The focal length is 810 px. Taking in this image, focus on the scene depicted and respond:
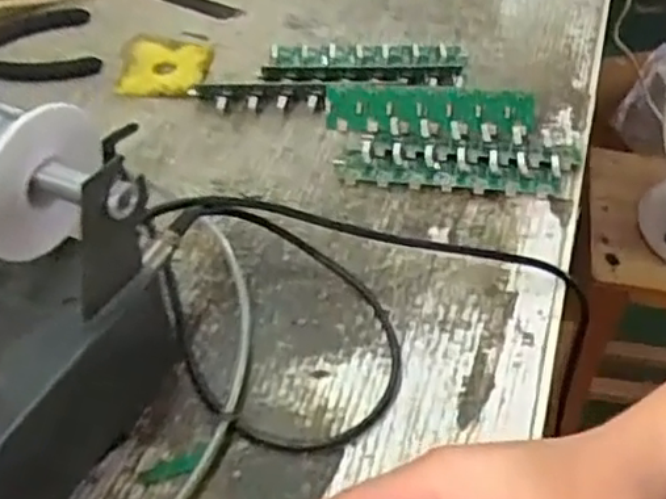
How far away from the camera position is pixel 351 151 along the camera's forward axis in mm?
510

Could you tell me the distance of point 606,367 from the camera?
1.07 metres

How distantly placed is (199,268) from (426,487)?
20.8 cm

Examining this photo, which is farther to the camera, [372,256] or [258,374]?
[372,256]

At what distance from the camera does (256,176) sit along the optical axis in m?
0.50

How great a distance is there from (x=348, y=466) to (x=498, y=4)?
1.295 ft

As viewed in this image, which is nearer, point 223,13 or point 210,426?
point 210,426

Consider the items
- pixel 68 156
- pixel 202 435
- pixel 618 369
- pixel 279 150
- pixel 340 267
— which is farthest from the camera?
pixel 618 369

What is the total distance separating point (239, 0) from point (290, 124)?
0.15 m

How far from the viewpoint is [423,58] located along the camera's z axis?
560 millimetres

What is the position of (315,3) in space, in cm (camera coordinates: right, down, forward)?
(-1.3, -19.2, 62.3)

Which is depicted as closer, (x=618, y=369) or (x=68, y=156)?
(x=68, y=156)

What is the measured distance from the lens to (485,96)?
0.52m

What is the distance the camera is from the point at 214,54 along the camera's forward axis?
1.902ft

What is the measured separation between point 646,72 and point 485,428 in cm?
96.3

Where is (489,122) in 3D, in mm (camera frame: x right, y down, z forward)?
(102, -83, 515)

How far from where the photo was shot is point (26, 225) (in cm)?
34.4

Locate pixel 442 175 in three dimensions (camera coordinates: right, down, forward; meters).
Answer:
(0.067, -0.045, 0.488)

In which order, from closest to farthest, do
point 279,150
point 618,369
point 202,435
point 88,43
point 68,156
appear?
1. point 68,156
2. point 202,435
3. point 279,150
4. point 88,43
5. point 618,369

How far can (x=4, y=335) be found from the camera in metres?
0.36

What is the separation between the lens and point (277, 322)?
431mm

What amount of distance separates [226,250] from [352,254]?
0.224 ft

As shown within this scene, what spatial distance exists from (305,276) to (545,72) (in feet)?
0.80
